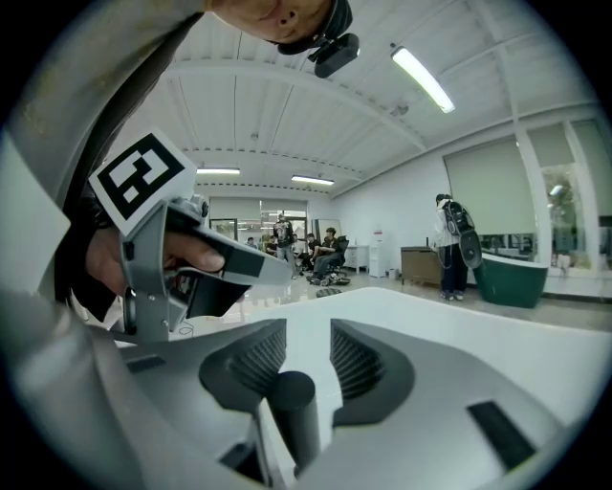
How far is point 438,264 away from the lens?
192.0 cm

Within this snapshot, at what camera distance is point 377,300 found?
723mm

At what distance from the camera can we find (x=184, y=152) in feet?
7.101

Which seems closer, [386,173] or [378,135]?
[378,135]

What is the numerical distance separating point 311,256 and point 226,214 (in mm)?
3038

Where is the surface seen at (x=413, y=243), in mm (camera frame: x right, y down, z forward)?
(2402, -77, 2827)

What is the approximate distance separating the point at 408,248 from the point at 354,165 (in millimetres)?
2508

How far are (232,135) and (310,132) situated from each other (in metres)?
1.434

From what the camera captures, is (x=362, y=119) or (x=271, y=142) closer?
(x=362, y=119)

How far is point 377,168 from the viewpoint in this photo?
336.4 cm

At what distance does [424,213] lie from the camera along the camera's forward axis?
2565mm

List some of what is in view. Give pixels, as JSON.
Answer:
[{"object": "dark upright cylinder", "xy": [292, 407]}]

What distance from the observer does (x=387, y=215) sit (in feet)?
11.269

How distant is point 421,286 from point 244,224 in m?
4.936

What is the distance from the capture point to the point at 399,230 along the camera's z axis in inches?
123.91

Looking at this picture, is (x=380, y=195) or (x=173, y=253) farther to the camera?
(x=380, y=195)

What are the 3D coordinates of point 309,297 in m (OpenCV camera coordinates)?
(0.042, 0.831, 2.317)

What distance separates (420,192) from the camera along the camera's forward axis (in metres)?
2.594
